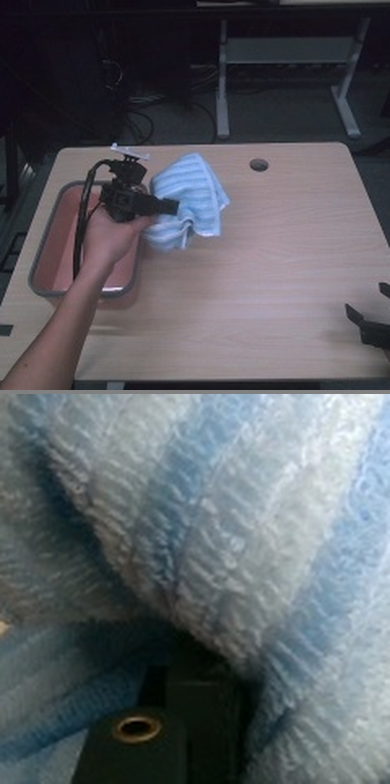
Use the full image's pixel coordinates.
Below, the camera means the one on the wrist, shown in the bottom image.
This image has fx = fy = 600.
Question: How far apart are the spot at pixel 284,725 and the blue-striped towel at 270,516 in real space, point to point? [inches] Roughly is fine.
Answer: 1

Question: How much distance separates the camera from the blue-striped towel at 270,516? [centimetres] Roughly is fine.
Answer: 7

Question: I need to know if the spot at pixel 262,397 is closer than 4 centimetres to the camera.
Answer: no

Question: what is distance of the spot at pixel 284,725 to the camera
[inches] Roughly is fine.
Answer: 3

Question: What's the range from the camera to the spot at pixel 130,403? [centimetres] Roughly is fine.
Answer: 8

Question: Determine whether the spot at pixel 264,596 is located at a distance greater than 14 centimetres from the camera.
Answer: no

